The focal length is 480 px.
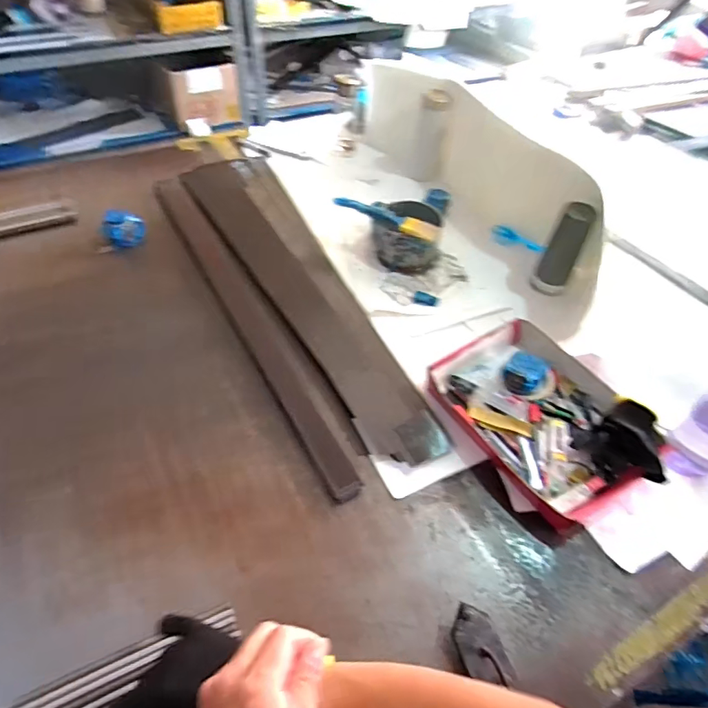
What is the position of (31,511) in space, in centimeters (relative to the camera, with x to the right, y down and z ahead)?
(-43.7, 21.3, 65.5)

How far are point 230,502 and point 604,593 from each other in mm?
516

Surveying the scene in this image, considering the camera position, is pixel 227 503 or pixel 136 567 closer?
pixel 136 567

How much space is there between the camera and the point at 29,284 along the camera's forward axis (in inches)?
37.80

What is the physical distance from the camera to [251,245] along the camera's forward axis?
103.3 cm

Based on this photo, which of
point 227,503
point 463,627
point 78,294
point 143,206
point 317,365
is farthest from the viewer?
point 143,206

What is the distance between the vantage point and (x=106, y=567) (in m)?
0.611

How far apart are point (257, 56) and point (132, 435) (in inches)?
69.66

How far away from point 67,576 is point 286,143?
115.3cm

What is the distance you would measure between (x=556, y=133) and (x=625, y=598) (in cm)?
159.6

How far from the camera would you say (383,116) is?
1281mm

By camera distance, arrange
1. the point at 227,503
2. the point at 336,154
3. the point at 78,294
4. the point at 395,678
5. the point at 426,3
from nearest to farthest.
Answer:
the point at 395,678 → the point at 227,503 → the point at 78,294 → the point at 336,154 → the point at 426,3

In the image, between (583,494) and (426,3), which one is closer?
(583,494)

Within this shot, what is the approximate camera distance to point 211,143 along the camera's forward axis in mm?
1329

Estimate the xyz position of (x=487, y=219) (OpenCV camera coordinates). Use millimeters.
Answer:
(322, -325, 1169)

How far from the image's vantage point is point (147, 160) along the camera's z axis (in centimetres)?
124.3

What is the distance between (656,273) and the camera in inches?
45.14

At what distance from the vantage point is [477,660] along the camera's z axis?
543 mm

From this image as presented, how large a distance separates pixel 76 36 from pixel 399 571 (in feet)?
7.074

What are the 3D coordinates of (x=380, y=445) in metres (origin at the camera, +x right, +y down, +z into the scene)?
(0.040, 0.140, 0.734)

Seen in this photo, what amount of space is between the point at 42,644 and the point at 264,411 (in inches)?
15.43

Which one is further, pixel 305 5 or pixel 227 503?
pixel 305 5

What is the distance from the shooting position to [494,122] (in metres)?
1.109
